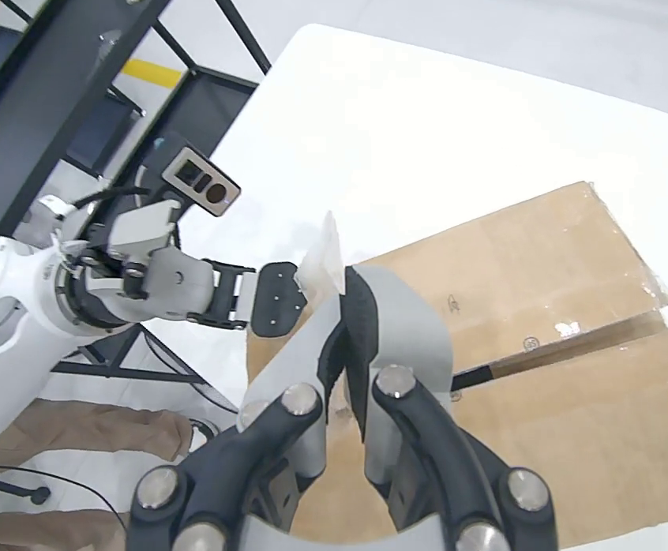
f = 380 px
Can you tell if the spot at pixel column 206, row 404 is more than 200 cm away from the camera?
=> no
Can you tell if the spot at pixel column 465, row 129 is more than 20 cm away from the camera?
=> yes
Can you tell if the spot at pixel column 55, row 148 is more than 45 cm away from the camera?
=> yes
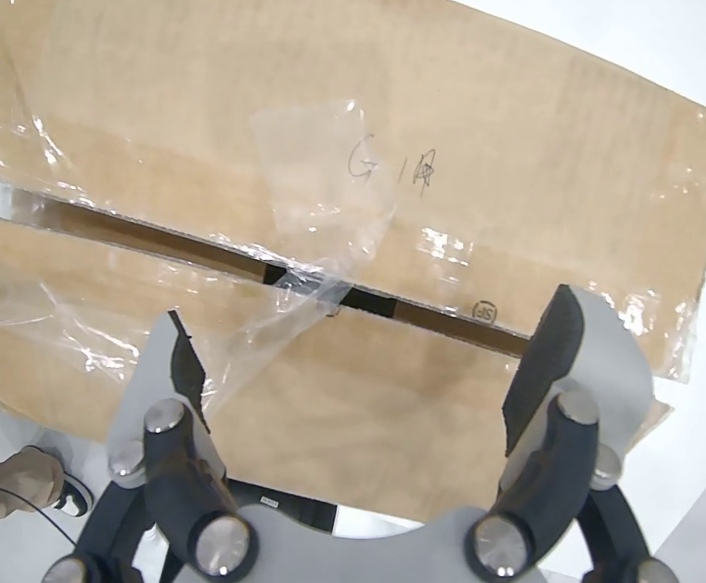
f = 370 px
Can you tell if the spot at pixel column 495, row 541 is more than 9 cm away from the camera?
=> no
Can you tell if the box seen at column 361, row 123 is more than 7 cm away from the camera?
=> yes
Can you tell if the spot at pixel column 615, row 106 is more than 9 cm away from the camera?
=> yes
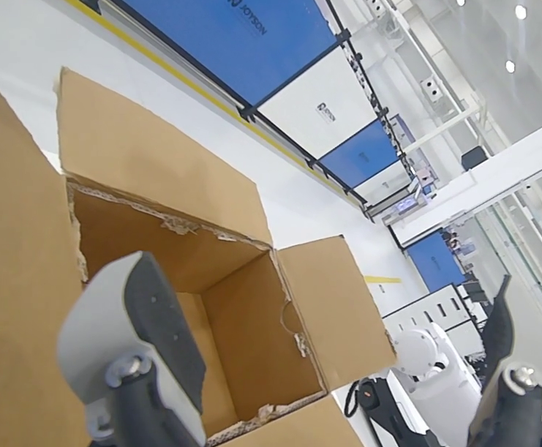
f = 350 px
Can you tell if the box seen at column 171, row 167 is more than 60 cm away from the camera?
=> no
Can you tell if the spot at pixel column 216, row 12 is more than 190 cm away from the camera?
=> yes
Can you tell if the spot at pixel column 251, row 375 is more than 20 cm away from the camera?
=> yes
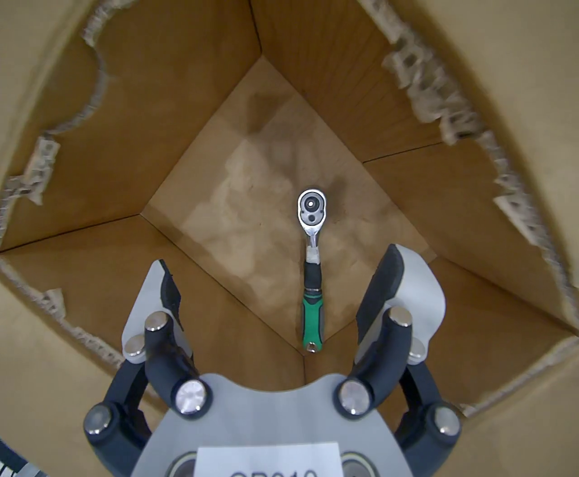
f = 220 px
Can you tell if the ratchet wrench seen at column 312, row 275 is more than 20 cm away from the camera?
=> yes
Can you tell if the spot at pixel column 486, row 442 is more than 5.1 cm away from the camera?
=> yes
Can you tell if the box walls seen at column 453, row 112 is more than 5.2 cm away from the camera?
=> yes
